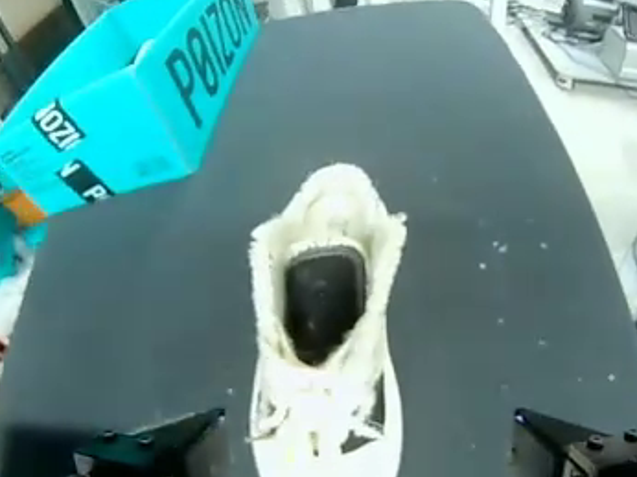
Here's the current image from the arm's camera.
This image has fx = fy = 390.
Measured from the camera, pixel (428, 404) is 241 millimetres away.
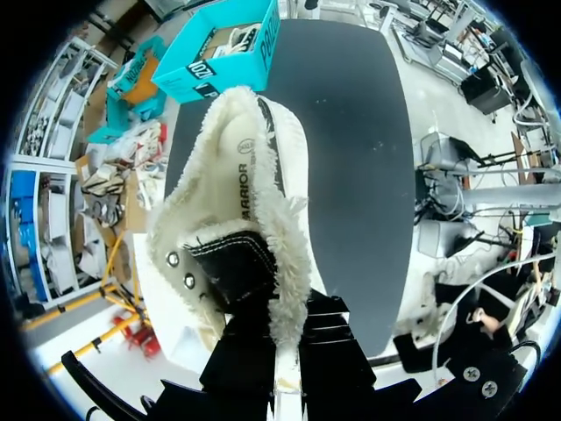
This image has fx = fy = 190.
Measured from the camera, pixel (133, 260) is 1279 millimetres away.
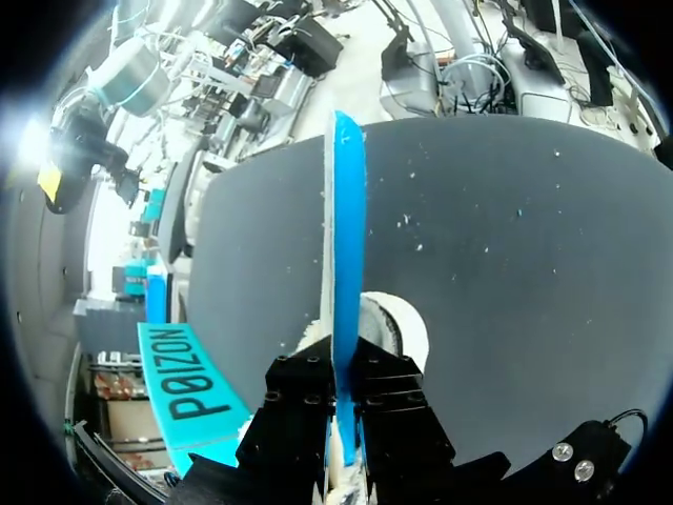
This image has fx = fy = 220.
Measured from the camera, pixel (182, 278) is 1002 millimetres away.
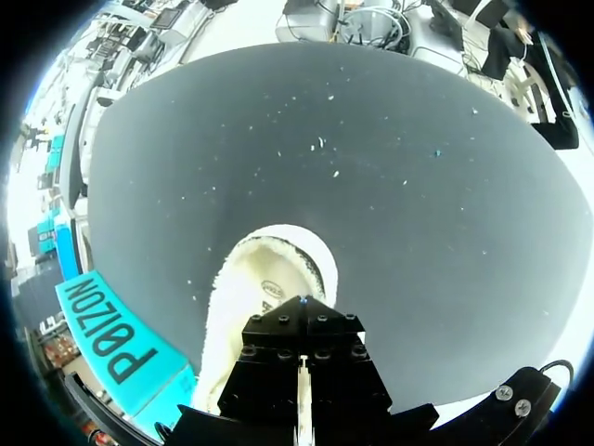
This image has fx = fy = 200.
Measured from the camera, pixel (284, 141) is 134 millimetres away.
